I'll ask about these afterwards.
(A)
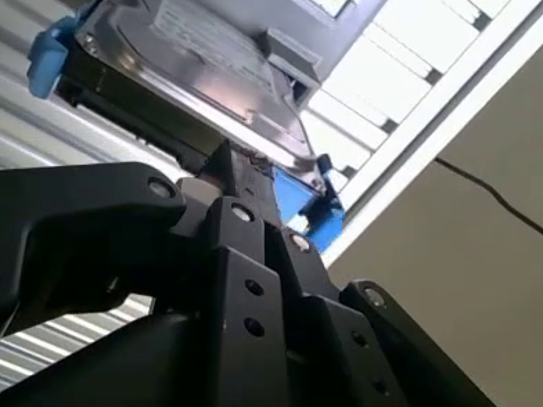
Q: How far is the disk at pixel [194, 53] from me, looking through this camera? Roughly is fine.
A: 21 cm.
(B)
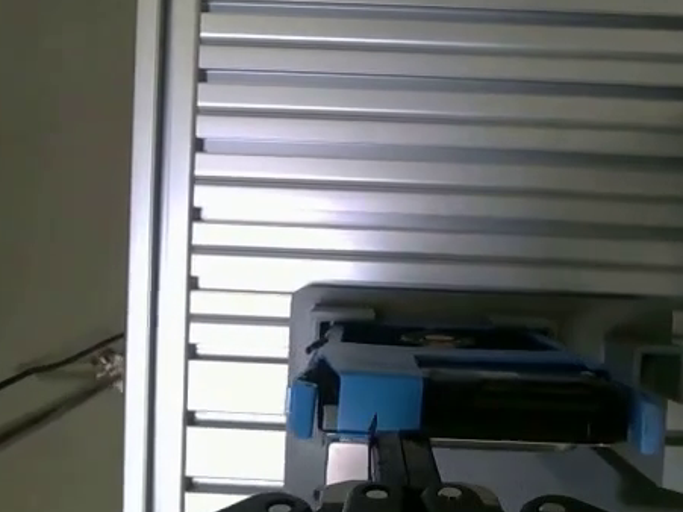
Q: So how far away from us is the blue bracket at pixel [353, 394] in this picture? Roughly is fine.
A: 18 cm.
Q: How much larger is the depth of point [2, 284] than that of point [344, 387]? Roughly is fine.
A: 99 cm.
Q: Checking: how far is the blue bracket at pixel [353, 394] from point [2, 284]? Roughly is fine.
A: 120 cm.
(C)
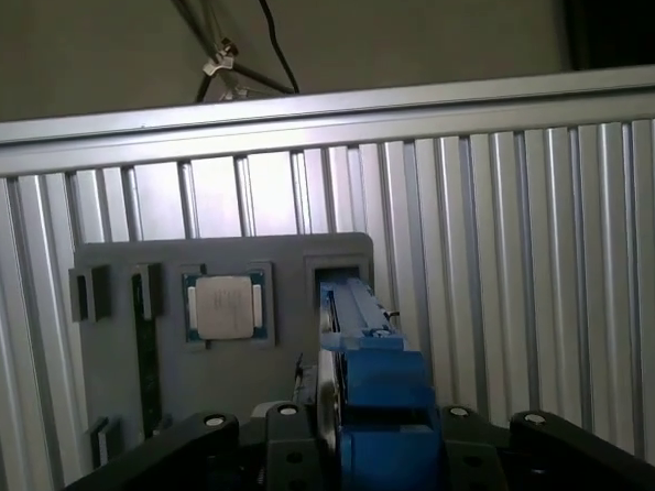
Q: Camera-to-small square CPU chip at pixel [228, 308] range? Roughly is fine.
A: 29 cm.
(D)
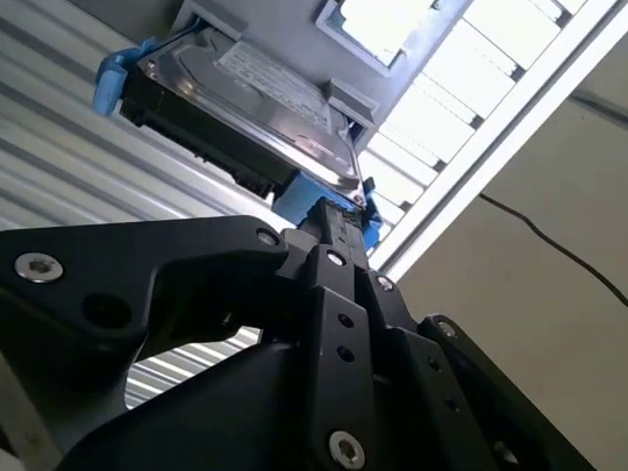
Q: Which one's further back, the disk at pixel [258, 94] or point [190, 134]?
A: The disk at pixel [258, 94].
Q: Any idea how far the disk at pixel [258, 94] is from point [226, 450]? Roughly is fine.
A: 17 cm.
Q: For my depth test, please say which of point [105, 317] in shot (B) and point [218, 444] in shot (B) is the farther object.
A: Point [105, 317] in shot (B).
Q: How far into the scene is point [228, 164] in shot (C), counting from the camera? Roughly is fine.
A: 30 cm.
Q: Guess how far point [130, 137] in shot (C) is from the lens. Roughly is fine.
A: 30 cm.
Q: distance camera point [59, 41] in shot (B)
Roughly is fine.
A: 117 cm.
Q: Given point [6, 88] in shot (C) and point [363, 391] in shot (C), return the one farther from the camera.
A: Point [6, 88] in shot (C).
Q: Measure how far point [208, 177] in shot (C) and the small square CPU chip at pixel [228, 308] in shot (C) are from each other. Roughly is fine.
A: 9 cm.
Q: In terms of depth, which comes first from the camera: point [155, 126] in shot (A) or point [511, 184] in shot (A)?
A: Point [155, 126] in shot (A).
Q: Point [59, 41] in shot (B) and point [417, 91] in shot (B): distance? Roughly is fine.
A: 107 cm.
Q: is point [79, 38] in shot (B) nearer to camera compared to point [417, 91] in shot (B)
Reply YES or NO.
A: NO.
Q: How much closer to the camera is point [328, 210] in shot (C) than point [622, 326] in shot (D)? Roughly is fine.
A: 117 cm.
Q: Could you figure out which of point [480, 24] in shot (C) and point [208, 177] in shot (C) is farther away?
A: Point [480, 24] in shot (C).
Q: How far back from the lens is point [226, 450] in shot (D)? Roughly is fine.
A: 6 cm.
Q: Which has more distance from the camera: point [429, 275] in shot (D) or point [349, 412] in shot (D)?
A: Point [429, 275] in shot (D).
